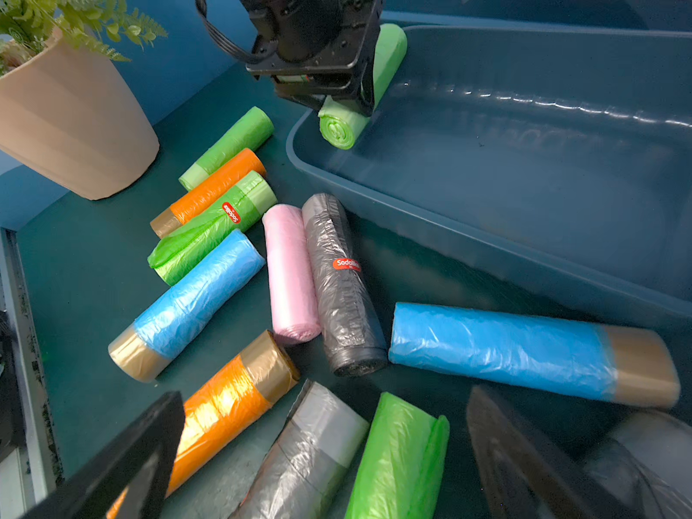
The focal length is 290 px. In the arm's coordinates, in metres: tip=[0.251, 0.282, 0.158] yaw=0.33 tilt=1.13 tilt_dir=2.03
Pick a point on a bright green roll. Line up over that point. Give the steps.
Bright green roll: pixel (397, 453)
Spot straight below the gripper: (365, 451)
Offset right in the image ≈ 0.018 m
Offset up in the image ≈ -0.002 m
Image right, in the arm's axes = (cos(yaw), sin(yaw)) = (cos(0.33), sin(0.33)) = (0.946, 0.324)
Image up, in the arm's axes = (-sin(yaw), cos(yaw)) = (-0.324, 0.946)
Move = offset right * image right + offset up * image up = 0.018 * (0.946, 0.324) + (-0.002) * (-0.324, 0.946) = (0.018, 0.004) m
New position = tip + move = (0.251, 0.282) + (0.018, 0.004) = (0.269, 0.286) m
Distance to move = sqrt(0.018^2 + 0.004^2) = 0.018 m
Lined up before moving (within 0.02 m)? 0.018 < 0.02, so yes
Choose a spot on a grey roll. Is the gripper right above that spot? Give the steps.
Grey roll: pixel (303, 453)
Spot straight below the gripper: (365, 451)
Offset right in the image ≈ -0.039 m
Offset up in the image ≈ -0.002 m
Image right, in the arm's axes = (cos(yaw), sin(yaw)) = (cos(0.33), sin(0.33)) = (0.946, 0.324)
Image up, in the arm's axes = (-sin(yaw), cos(yaw)) = (-0.324, 0.946)
Move = offset right * image right + offset up * image up = -0.039 * (0.946, 0.324) + (-0.002) * (-0.324, 0.946) = (-0.036, -0.015) m
New position = tip + move = (0.251, 0.282) + (-0.036, -0.015) = (0.215, 0.267) m
Distance to move = sqrt((-0.036)^2 + (-0.015)^2) = 0.039 m
Lined up (within 0.02 m)? 0.039 >= 0.02, so no
